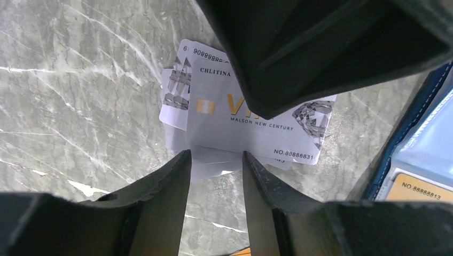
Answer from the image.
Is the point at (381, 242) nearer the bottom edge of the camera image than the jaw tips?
yes
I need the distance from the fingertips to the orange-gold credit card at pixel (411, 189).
approx. 12 cm
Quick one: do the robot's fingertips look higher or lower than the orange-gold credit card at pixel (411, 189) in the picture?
higher
